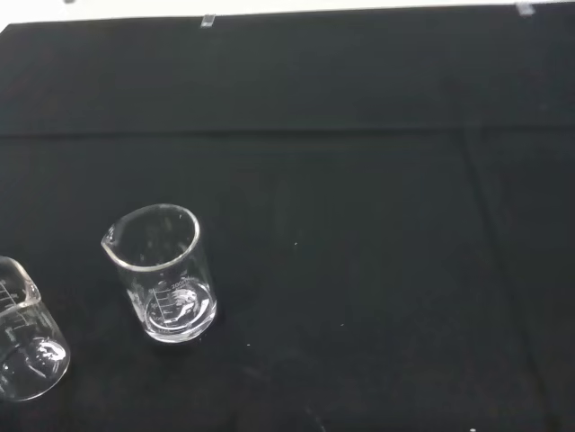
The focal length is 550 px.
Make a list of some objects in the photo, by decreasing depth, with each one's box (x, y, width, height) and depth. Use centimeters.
- clear glass beaker: [102, 204, 115, 139], 44.5 cm
- clear glass beaker: [0, 256, 70, 145], 40.5 cm

